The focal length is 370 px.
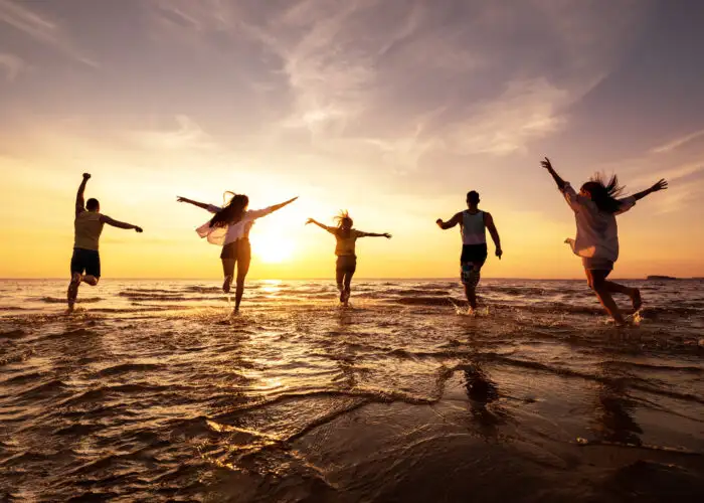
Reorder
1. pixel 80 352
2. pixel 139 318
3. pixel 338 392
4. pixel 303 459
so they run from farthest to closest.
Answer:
1. pixel 139 318
2. pixel 80 352
3. pixel 338 392
4. pixel 303 459

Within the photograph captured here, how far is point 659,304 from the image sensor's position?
11680 mm

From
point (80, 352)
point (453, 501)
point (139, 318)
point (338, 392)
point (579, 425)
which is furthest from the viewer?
point (139, 318)

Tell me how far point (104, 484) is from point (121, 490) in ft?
0.35

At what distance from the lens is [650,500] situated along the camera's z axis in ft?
4.54

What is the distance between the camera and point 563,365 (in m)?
3.59

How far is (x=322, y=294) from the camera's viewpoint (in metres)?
18.5

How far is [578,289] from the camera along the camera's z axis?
25297mm

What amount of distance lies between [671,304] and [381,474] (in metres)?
14.3

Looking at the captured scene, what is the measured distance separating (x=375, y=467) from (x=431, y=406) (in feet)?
2.85

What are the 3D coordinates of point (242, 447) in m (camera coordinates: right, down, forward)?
(-0.56, 1.01, 1.88)

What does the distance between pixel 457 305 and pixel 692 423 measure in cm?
1013

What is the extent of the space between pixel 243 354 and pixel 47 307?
9.28m

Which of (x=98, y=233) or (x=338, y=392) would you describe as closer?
(x=338, y=392)

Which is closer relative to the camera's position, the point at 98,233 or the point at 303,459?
the point at 303,459

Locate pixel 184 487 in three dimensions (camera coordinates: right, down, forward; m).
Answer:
(-0.71, 0.99, 1.54)

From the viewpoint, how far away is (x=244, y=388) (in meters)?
2.84

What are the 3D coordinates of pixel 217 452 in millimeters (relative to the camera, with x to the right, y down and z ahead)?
(-670, 1002, 1826)

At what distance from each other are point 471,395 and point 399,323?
4309 mm

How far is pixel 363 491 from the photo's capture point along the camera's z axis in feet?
4.92

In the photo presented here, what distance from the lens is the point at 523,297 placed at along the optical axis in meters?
16.3

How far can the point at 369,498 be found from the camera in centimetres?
145

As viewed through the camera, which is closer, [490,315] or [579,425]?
[579,425]
